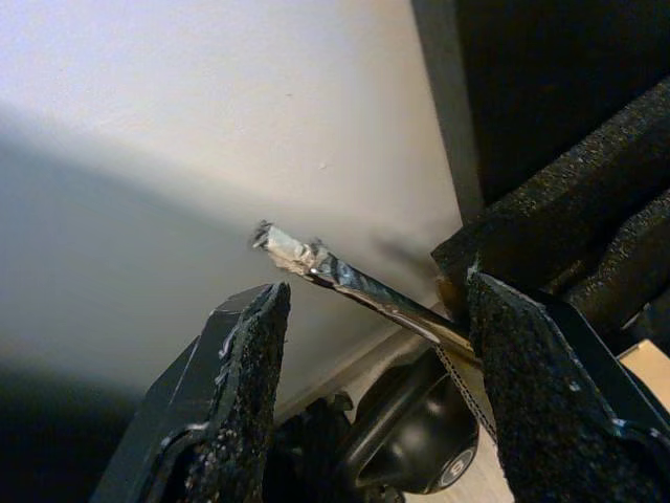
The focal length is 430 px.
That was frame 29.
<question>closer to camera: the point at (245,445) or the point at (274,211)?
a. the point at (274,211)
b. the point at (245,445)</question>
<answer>b</answer>
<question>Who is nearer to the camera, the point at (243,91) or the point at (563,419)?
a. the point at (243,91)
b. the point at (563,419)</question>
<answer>b</answer>
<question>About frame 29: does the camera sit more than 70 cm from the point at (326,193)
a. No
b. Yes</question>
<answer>a</answer>
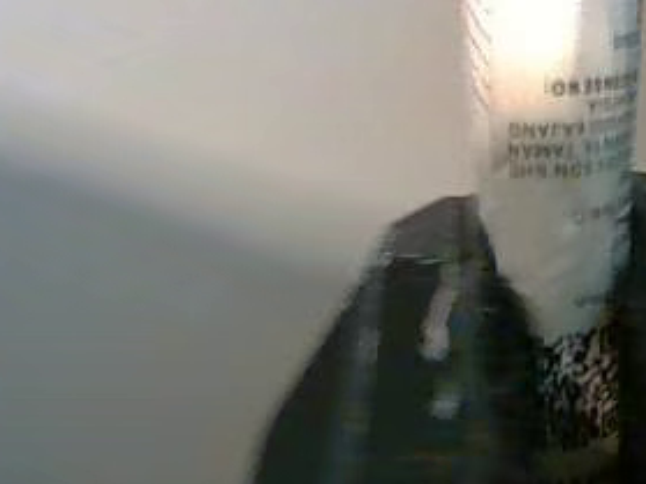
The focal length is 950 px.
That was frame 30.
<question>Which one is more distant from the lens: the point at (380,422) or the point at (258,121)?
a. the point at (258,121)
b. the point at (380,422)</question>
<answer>a</answer>
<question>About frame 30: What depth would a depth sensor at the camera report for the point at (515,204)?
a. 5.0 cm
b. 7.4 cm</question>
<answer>b</answer>
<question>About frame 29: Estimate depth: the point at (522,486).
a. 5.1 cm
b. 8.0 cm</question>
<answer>b</answer>
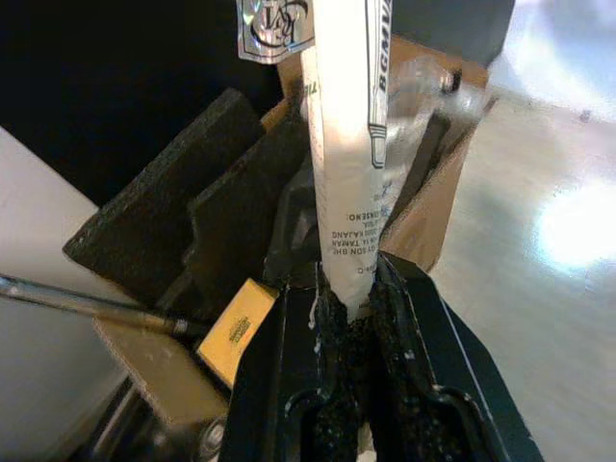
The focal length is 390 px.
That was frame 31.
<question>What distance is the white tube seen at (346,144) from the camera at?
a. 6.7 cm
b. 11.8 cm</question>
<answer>a</answer>
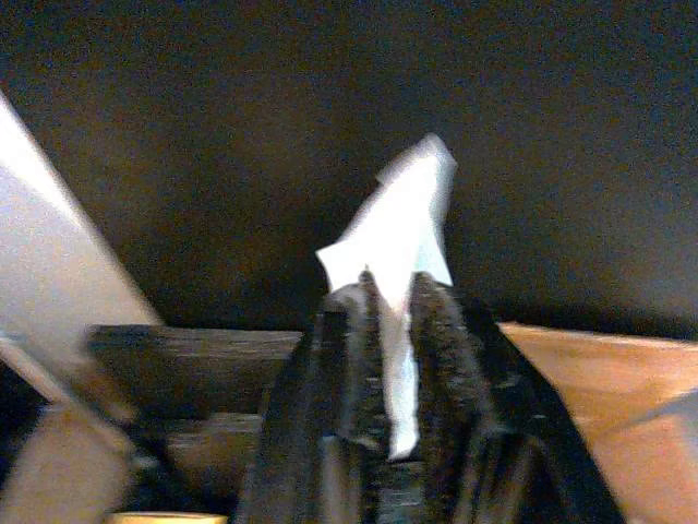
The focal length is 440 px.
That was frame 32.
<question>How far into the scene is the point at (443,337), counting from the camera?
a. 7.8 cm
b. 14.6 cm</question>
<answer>a</answer>
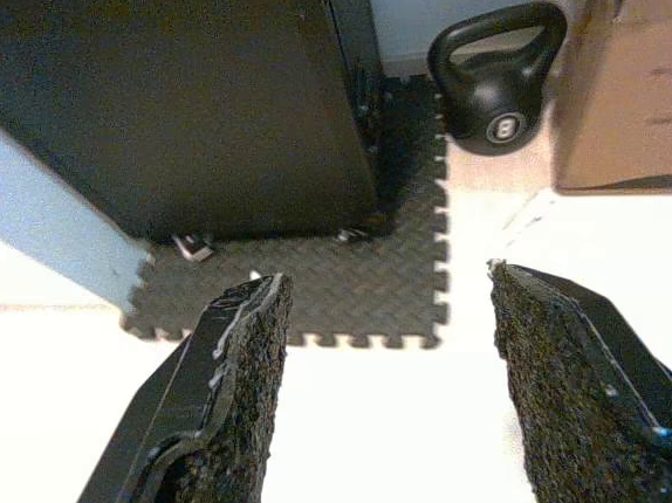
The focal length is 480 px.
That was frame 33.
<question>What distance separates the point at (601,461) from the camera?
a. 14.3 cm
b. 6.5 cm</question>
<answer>b</answer>
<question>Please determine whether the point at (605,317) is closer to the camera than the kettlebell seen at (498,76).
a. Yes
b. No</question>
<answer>a</answer>
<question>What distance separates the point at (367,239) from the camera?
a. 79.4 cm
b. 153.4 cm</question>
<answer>a</answer>
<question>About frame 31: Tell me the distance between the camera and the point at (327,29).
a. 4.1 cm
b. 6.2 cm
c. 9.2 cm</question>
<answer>b</answer>
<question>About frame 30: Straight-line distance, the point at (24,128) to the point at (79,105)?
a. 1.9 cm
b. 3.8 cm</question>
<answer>a</answer>
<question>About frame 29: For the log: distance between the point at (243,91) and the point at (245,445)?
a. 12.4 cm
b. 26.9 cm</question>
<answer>b</answer>
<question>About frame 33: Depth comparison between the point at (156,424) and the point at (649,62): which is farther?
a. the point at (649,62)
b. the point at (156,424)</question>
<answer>a</answer>
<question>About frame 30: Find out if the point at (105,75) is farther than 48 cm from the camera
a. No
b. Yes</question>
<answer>a</answer>
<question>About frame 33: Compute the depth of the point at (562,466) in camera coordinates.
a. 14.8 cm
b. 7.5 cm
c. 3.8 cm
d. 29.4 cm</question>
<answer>b</answer>
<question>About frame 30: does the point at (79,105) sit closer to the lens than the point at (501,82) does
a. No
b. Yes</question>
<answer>a</answer>
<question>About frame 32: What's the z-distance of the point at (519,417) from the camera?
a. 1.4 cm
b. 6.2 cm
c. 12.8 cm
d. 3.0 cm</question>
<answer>b</answer>
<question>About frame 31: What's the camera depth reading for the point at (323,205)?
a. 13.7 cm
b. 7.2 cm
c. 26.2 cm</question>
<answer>b</answer>
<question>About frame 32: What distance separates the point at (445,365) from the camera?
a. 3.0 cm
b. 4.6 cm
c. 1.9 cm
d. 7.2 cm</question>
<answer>d</answer>
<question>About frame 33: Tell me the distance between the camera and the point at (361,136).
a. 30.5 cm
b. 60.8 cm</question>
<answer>b</answer>
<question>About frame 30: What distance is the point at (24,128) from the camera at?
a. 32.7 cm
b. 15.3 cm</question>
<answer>a</answer>
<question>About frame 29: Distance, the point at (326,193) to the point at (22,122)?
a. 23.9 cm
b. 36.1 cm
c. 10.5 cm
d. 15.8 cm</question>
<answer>a</answer>
